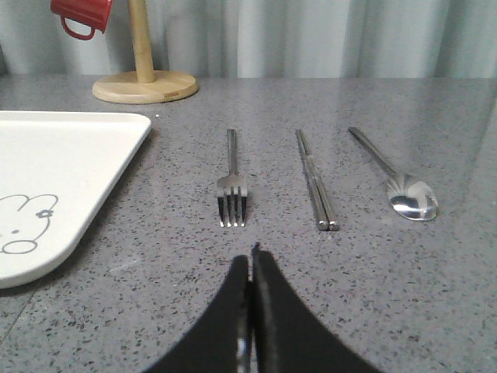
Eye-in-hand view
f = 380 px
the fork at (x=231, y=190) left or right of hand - left
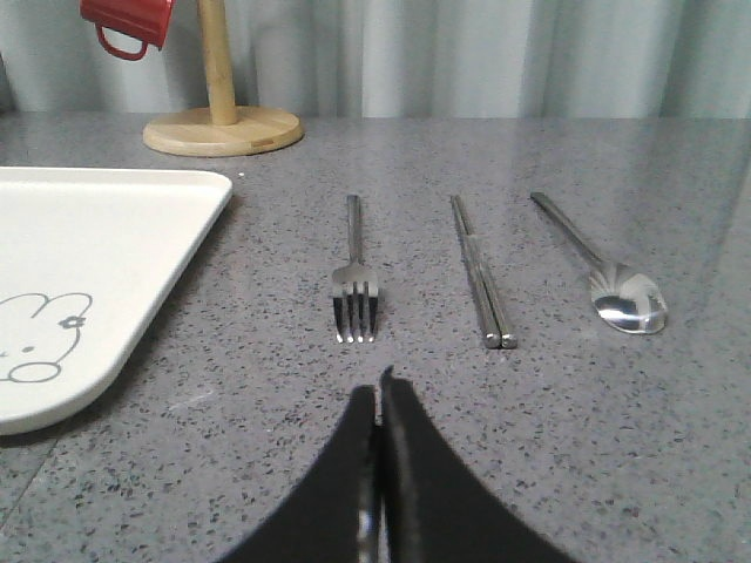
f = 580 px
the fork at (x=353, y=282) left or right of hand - left
